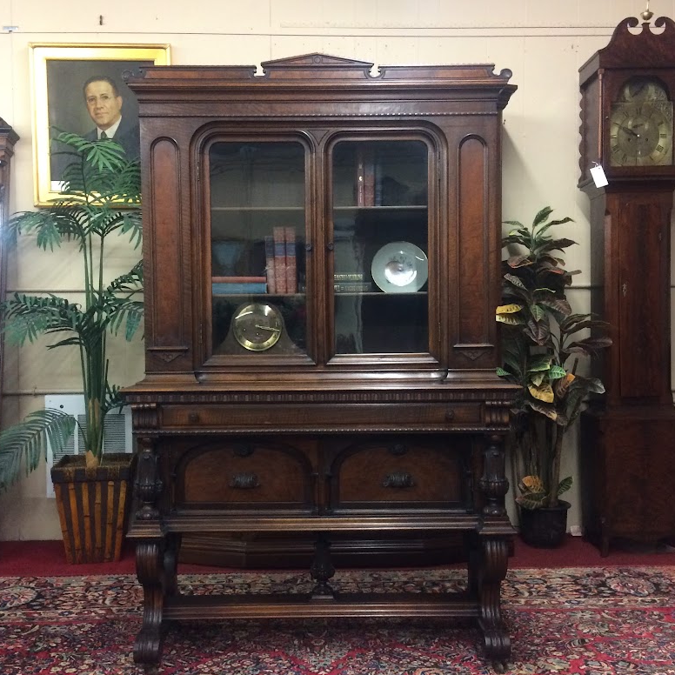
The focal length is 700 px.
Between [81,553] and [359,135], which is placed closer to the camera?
[359,135]

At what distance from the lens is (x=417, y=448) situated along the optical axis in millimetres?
2311

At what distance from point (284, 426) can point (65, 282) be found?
1.64 meters

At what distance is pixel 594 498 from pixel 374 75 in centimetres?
211

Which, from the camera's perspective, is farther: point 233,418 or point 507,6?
point 507,6

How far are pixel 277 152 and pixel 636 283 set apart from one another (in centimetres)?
173

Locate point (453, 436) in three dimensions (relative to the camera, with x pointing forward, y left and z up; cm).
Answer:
(231, -38, -33)

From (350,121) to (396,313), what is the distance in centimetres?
66

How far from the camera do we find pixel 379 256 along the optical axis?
8.10ft

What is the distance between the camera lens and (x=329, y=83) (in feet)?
7.65

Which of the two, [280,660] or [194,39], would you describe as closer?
[280,660]

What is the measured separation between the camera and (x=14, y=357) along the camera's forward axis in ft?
10.8

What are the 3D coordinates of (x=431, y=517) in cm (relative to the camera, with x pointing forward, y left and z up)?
(227, -30, -58)

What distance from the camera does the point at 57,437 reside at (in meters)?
2.95

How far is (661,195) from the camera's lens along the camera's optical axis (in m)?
3.12

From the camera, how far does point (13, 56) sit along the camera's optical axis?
10.6 feet

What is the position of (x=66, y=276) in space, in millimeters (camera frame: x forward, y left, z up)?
(3308, 1285, 290)

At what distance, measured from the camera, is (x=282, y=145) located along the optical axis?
2.40m

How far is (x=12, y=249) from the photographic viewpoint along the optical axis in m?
3.29

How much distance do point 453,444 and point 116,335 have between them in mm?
1784

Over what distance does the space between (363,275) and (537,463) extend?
140 centimetres
